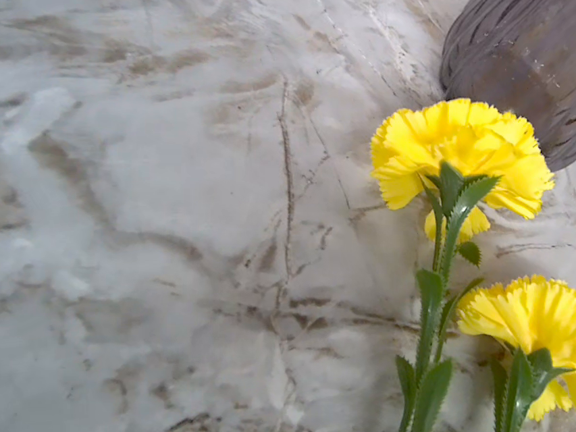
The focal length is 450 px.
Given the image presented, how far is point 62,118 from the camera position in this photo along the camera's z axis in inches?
7.89

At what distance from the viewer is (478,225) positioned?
0.202 meters

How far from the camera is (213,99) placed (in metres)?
0.215

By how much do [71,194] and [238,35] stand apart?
0.318ft

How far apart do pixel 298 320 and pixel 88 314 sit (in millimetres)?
71

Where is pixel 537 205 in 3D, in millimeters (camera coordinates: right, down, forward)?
(108, -4, 179)

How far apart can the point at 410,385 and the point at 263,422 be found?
0.181 ft

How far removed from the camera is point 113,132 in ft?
0.662

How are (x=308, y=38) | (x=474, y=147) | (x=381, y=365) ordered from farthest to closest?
(x=308, y=38) → (x=381, y=365) → (x=474, y=147)

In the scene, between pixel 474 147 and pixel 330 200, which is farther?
pixel 330 200

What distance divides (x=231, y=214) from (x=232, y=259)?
1.8 cm

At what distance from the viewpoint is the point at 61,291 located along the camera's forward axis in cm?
17.9

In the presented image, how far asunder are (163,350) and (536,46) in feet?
0.617

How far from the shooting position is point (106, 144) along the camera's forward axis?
20.0cm

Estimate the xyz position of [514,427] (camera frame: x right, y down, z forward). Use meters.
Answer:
(0.087, 0.078, 0.161)

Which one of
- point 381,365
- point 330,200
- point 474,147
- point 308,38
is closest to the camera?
point 474,147

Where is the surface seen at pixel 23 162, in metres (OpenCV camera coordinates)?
(-0.089, -0.018, 0.193)

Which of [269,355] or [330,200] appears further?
[330,200]

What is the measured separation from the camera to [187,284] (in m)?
0.186

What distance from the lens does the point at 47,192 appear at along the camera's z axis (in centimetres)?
19.0

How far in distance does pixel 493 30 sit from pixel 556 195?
0.099 m

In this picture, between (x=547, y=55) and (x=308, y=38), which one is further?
(x=308, y=38)

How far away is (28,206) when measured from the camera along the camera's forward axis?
0.188m
